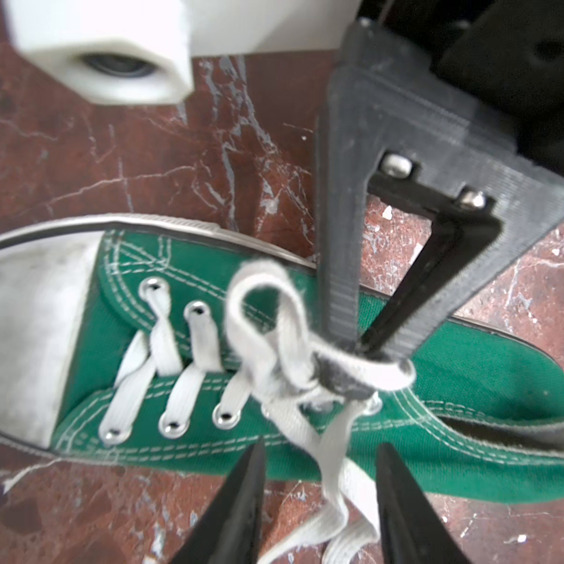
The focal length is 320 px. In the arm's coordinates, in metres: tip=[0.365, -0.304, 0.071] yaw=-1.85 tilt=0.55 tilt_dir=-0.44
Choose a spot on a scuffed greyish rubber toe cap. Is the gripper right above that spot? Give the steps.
Scuffed greyish rubber toe cap: pixel (3, 332)
Spot straight below the gripper: (313, 444)
Error right in the image ≈ -0.100 m
Error up in the image ≈ 0.037 m
Image right, in the arm's axes = (cos(yaw), sin(yaw)) = (cos(-1.85), sin(-1.85)) = (-0.276, -0.961)
Image up, in the arm's axes = (-sin(yaw), cos(yaw)) = (0.961, -0.276)
Move = error right × image right + error up × image up = -0.100 × (-0.276, -0.961) + 0.037 × (0.961, -0.276) = (0.063, 0.086) m
Goal = tip + move = (0.365, -0.304) + (0.063, 0.086) = (0.428, -0.218) m
Length of the move = √(0.063² + 0.086²) = 0.107 m
Lined up (within 0.02 m)? 0.107 ≥ 0.02, so no
